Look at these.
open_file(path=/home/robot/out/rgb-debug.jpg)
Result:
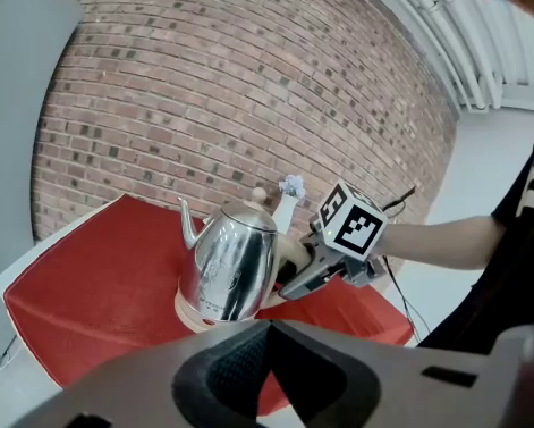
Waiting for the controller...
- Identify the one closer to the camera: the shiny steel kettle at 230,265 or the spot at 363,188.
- The shiny steel kettle at 230,265.
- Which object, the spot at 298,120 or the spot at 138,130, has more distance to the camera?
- The spot at 298,120.
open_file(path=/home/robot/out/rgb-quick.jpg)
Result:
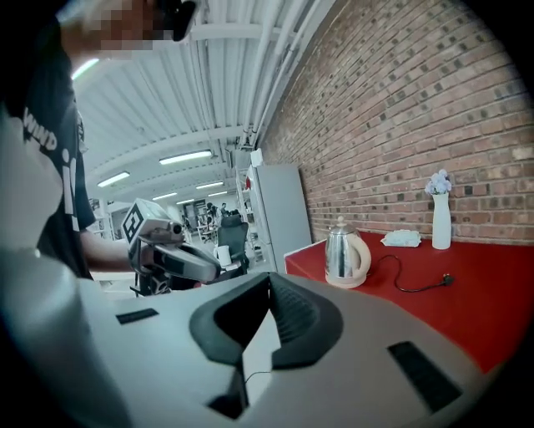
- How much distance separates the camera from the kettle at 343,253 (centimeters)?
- About 36.8 centimetres.
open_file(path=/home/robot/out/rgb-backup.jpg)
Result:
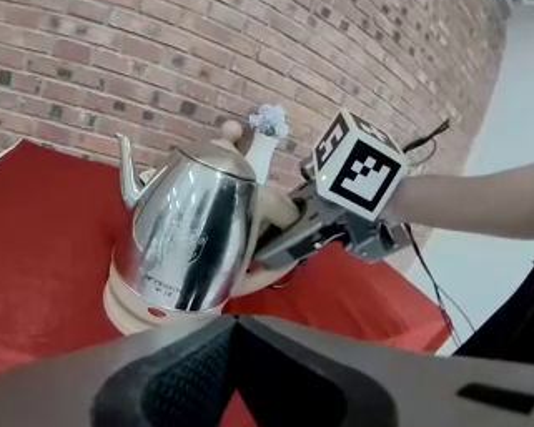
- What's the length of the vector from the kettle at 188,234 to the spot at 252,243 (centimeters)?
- About 7.9 centimetres.
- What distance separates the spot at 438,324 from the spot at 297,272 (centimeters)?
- About 44.7 centimetres.
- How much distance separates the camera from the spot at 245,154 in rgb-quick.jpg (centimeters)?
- About 336.0 centimetres.
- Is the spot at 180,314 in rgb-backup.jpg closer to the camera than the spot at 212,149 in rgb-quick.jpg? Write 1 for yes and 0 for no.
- 1
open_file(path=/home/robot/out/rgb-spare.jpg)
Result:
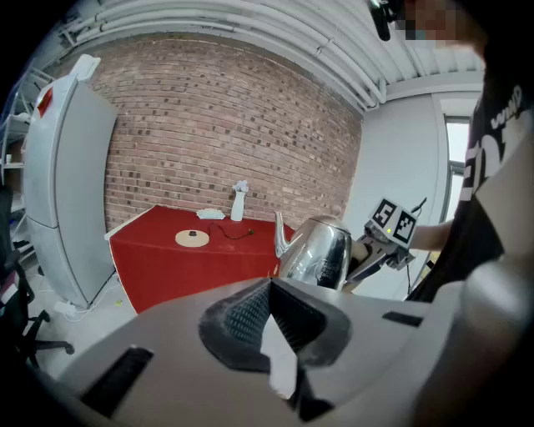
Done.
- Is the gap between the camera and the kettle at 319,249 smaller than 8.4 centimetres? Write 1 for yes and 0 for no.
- 0
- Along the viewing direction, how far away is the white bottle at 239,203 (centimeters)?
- About 100.5 centimetres.
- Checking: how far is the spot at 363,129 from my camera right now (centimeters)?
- About 140.9 centimetres.
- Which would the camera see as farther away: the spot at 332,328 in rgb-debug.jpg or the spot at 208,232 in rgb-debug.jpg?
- The spot at 332,328 in rgb-debug.jpg.
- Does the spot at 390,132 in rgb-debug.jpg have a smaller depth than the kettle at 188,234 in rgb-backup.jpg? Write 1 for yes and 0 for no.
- 0
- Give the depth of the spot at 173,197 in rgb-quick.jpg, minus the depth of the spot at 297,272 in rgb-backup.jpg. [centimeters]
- 340.0 centimetres.
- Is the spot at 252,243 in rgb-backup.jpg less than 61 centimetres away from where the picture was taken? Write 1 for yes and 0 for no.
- 1
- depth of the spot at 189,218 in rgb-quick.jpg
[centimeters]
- About 405.2 centimetres.
